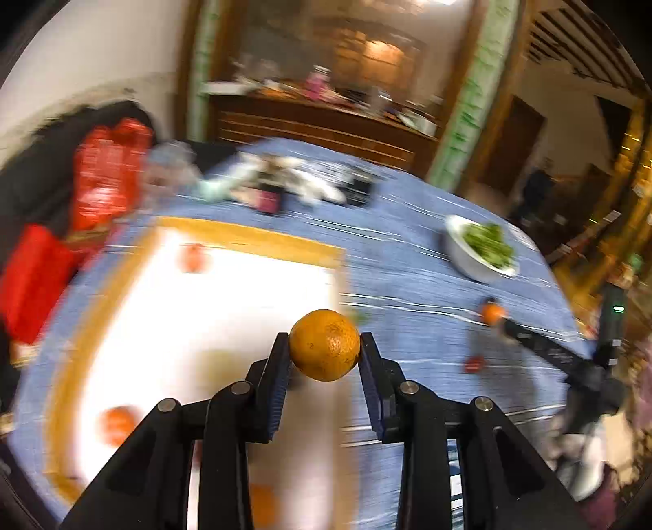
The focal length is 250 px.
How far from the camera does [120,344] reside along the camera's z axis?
0.173 meters

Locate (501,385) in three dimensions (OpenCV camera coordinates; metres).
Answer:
(0.223, 0.140, 0.236)

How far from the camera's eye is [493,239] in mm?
356

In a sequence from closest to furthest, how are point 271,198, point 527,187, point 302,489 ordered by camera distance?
point 302,489 → point 271,198 → point 527,187

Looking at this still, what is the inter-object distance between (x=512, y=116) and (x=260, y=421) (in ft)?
17.004

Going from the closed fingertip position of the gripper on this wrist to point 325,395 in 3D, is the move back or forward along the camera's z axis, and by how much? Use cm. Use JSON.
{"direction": "forward", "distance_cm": 6.9}

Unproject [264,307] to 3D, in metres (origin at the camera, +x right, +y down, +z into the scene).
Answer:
(-0.062, 0.034, 0.252)

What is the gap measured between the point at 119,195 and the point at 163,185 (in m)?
0.232

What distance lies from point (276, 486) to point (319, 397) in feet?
0.289

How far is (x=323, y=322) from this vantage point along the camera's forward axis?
115 mm

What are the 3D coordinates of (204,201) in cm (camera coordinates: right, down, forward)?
(-18.8, -11.4, 34.6)

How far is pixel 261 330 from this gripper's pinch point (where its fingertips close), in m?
0.120

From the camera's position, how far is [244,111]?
1006 millimetres

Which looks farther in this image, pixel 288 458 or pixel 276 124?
pixel 276 124

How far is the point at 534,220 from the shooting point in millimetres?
2338

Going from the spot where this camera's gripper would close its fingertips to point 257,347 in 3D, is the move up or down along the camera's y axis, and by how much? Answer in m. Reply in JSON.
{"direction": "down", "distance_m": 0.032}

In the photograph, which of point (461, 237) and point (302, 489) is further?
point (461, 237)

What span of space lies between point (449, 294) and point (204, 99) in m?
1.436

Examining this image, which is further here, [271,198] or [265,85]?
[265,85]

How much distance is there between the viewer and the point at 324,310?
0.122 meters

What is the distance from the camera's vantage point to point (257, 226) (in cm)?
34.3

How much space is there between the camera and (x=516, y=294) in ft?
1.237

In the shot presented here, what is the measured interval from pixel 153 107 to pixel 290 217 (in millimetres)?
1504

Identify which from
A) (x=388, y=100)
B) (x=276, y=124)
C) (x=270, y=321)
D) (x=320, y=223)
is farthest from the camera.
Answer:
(x=276, y=124)

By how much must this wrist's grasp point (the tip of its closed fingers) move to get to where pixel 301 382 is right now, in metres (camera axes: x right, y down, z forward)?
(-0.020, 0.059, 0.074)

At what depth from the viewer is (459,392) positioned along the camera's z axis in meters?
0.224
